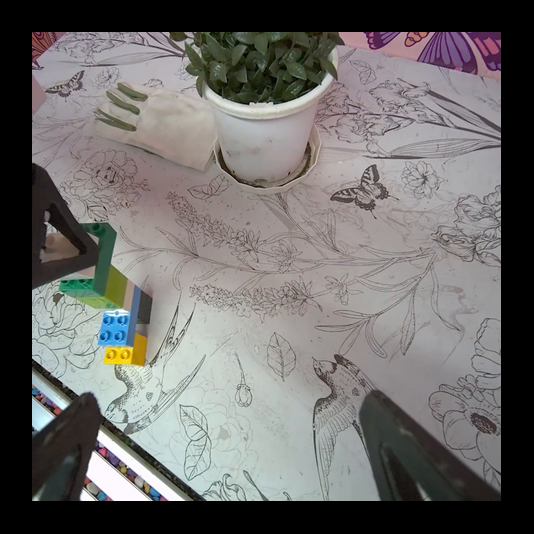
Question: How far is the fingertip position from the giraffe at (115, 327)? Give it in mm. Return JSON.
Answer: {"estimate_mm": 239}

